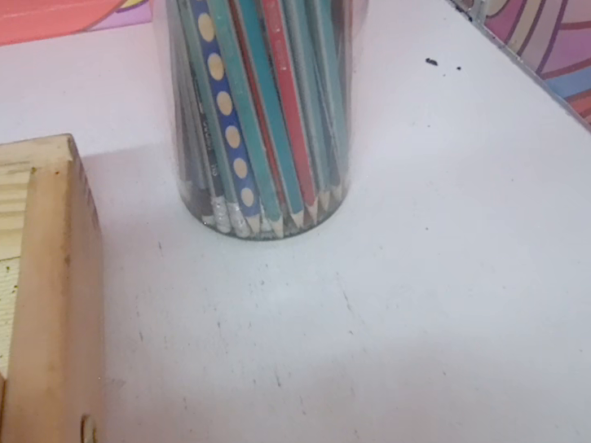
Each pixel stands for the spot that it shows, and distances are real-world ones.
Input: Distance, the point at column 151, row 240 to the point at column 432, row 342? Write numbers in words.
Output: Five inches.
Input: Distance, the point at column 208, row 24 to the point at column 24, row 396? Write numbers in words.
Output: Five inches.
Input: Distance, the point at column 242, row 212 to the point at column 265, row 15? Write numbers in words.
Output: Three inches.
